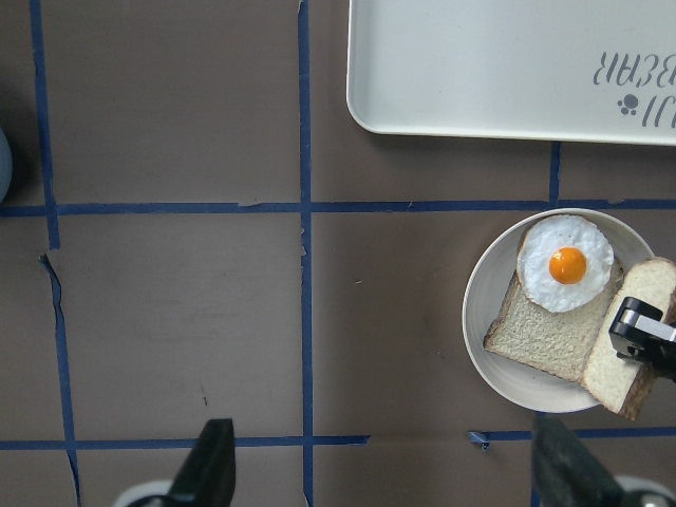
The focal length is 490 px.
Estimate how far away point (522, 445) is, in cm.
50.8
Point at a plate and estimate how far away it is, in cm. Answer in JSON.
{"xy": [533, 390], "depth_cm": 48.4}
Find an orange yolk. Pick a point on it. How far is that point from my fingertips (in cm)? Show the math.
Where the fingertips would meet: at (378, 431), depth ~ 16.0 cm
Orange yolk: at (566, 263), depth ~ 44.5 cm
Forward = object depth - fingertip depth = 44.5 - 16.0 = 28.5 cm
Right of the fingertips ~ 19.3 cm
Down from the fingertips ~ -5.0 cm
Straight-line distance = sqrt(forward**2 + right**2 + down**2) = sqrt(28.5**2 + 19.3**2 + (-5.0)**2) = 34.8 cm
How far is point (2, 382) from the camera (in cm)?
48.3
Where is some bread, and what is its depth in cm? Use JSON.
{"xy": [568, 345], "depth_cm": 47.4}
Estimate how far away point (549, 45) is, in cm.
45.4
